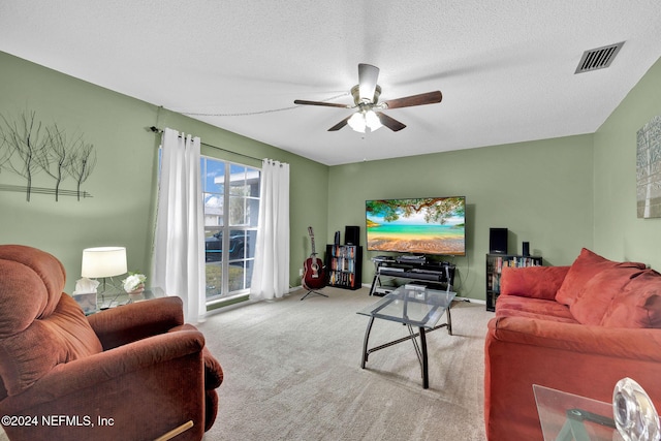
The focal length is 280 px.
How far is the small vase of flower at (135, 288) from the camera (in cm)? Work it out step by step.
Edge pixels: (133, 272), (133, 301)
Actual span ≈ 24.4 cm
Span in pixels = 301 − 272 = 29 px
Depth = focal length × actual span ÷ span in pixels = 280 × 24.4 ÷ 29 = 235.6 cm
